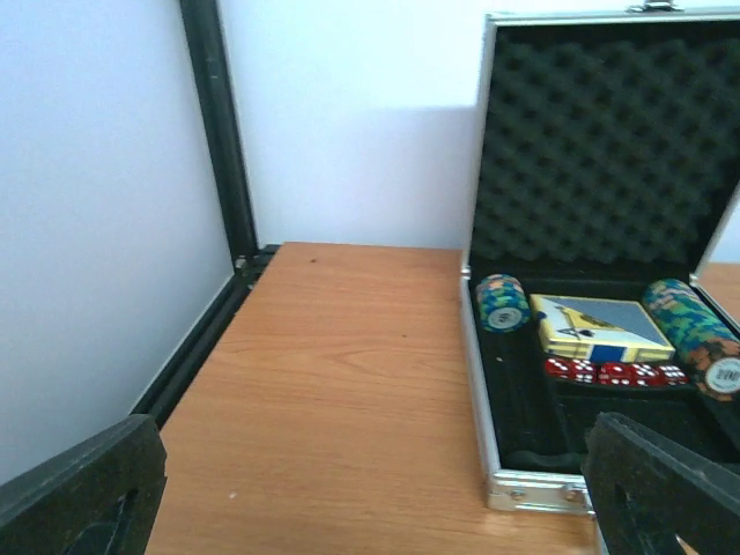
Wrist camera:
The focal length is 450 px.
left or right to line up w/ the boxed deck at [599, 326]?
right

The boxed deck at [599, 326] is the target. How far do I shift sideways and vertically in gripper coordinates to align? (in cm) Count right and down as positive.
[+17.7, +10.8]

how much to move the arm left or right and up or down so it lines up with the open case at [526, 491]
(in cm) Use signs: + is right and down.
[+8.4, +13.4]

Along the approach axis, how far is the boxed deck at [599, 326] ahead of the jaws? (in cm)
23.2

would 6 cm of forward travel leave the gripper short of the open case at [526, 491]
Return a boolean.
True

